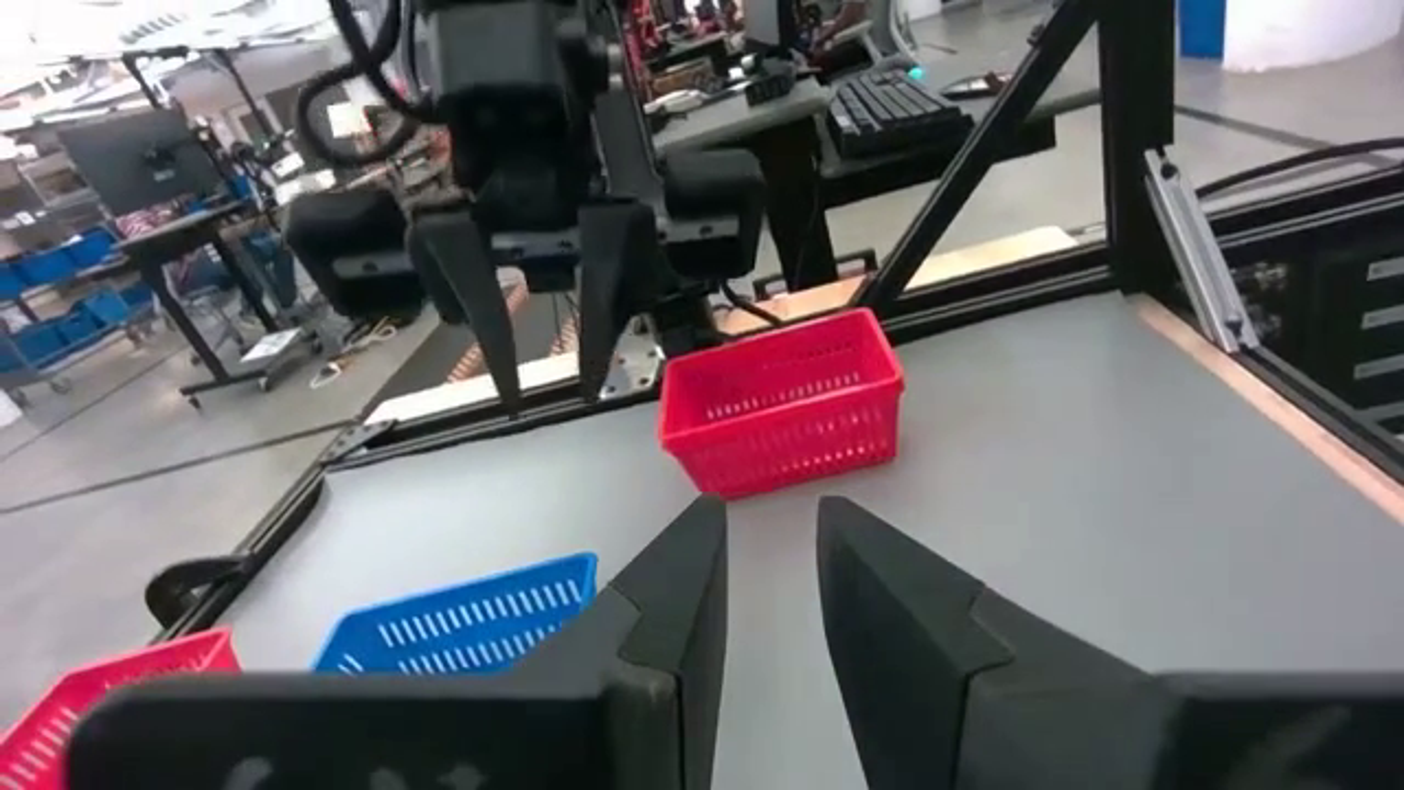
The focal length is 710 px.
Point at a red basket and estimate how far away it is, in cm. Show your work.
Position in the image: (777, 418)
Edge pixels: (660, 439), (900, 377)
Span in the image = sqrt((900 - 660)^2 + (439 - 377)^2) = 248 px
Physical span: about 14.7 cm
Depth = focal length * physical span / span in the image = 710 * 14.7 / 248 = 42.1 cm
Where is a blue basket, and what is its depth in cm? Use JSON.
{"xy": [461, 628], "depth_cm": 38.3}
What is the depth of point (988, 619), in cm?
6.7
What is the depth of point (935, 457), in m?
0.445
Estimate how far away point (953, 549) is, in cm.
37.6
